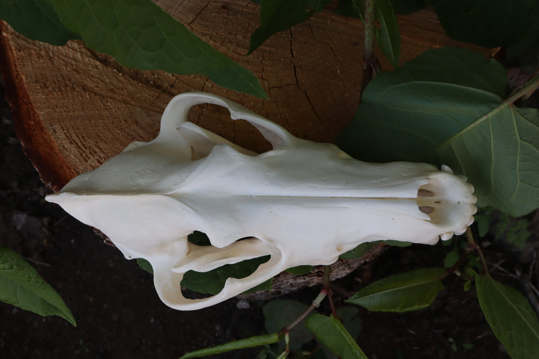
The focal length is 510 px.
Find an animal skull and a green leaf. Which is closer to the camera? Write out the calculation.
Animal skull: at (256, 202), depth ≈ 27.8 cm
Green leaf: at (401, 292), depth ≈ 38.3 cm
Compare the depths: 27.8 < 38.3
Closer to the camera: animal skull
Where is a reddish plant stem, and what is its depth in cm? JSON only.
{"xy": [478, 250], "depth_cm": 39.5}
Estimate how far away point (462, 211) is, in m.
0.276
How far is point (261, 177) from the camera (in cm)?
27.9
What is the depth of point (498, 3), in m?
0.341
